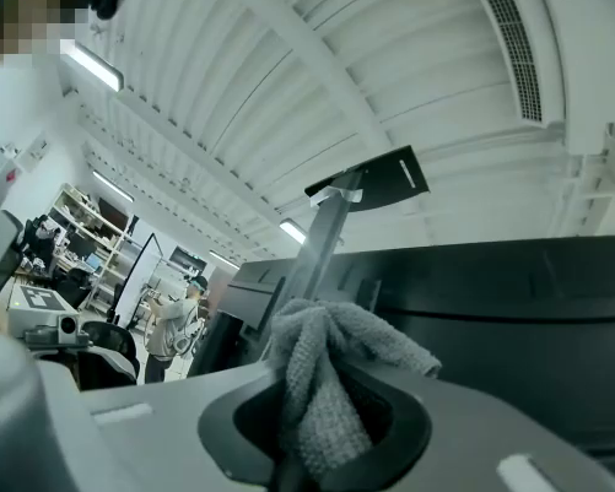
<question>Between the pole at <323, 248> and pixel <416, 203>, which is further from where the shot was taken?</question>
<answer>pixel <416, 203></answer>
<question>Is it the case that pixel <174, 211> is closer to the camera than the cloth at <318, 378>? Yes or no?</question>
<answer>no</answer>
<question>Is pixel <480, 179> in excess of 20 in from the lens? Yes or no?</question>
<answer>yes</answer>
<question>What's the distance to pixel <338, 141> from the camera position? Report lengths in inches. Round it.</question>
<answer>about 56 in</answer>
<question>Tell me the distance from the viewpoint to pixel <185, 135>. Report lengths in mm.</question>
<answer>about 1856 mm</answer>
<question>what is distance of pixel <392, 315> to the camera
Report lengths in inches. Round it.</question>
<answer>about 9 in</answer>
